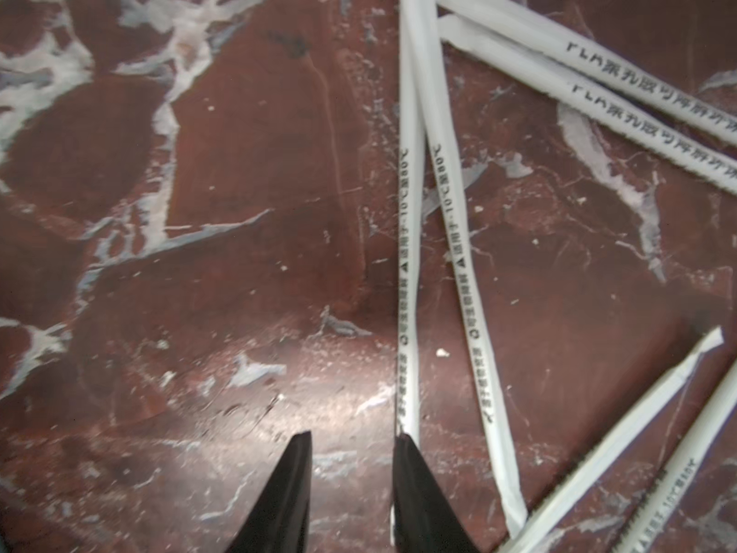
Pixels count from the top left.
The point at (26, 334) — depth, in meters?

Somewhere near 0.128 meters.

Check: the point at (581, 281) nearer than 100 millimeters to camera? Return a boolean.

false

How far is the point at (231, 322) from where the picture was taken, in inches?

Approximately 5.3 inches.

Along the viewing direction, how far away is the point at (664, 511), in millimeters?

I'd estimate 152 millimeters.

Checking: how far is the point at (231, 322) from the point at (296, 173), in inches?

About 2.6 inches.

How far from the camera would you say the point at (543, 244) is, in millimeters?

Roughly 137 millimeters from the viewpoint.

